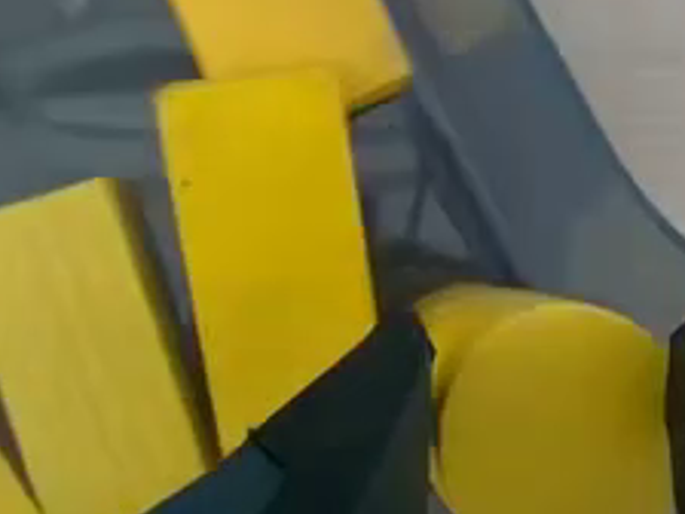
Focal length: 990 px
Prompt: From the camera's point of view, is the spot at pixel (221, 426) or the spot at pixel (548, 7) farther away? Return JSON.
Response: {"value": "spot at pixel (548, 7)"}

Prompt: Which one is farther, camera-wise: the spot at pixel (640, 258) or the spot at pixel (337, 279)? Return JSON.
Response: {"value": "spot at pixel (640, 258)"}

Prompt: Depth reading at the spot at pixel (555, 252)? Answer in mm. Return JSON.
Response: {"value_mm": 167}

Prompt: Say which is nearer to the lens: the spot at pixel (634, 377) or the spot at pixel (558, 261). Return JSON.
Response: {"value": "spot at pixel (634, 377)"}

